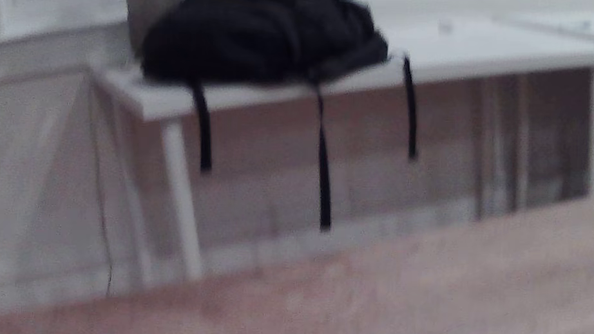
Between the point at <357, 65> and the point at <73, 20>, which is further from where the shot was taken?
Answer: The point at <73, 20> is the more distant one.
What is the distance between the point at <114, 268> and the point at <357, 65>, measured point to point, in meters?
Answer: 0.98 metres
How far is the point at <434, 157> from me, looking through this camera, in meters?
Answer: Estimated at 2.33 metres.
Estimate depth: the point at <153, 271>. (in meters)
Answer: 2.09 metres or so.
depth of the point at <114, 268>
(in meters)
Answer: 2.06 metres or so.
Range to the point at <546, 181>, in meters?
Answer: 2.46 metres from the camera.
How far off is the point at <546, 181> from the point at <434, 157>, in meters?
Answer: Straight line: 0.43 metres.
